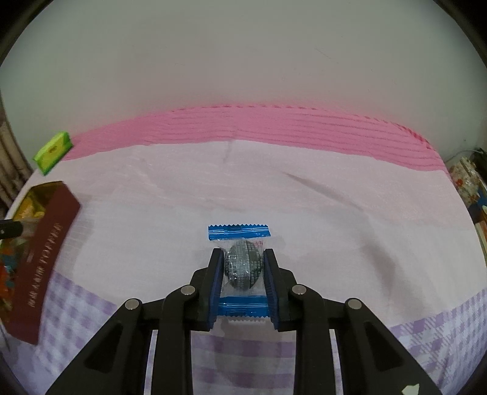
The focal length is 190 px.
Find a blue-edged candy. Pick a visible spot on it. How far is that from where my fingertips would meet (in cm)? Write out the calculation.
Where the fingertips would meet: at (242, 257), depth ≈ 12.9 cm
Blue-edged candy: at (242, 264), depth ≈ 10.6 cm
Ahead = object depth - fingertip depth = 10.6 - 12.9 = -2.3 cm
Right of the fingertips ≈ 0.0 cm
Down from the fingertips ≈ -0.3 cm
Straight-line distance = √(ahead² + right² + down²) = √((-2.3)² + 0.0² + (-0.3)²) = 2.3 cm
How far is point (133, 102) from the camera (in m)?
0.357
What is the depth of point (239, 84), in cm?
32.5
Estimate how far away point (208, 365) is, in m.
0.097
